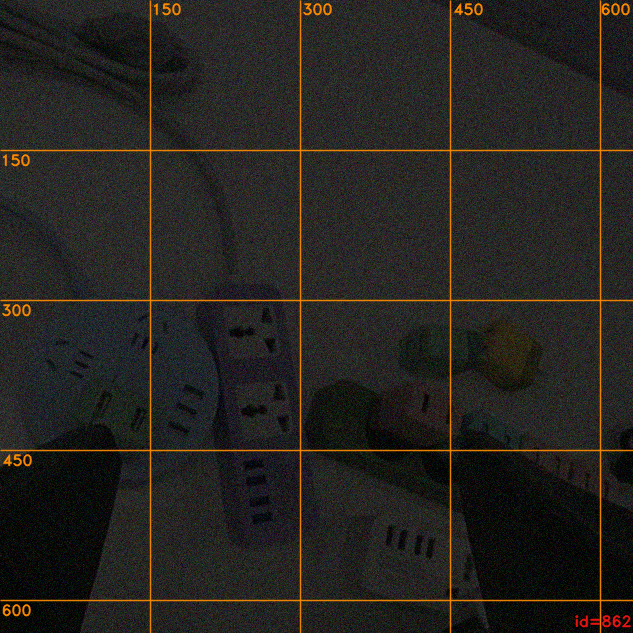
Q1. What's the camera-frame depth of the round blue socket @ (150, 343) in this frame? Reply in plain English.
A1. I'd estimate 14.5 in.

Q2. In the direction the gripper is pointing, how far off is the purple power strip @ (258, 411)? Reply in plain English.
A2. That'd be 5.5 in.

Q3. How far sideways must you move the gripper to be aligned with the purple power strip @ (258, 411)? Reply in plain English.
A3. About 1.0 in to the left.

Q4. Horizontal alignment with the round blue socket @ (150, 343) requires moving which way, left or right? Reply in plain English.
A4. From what I can see, left.

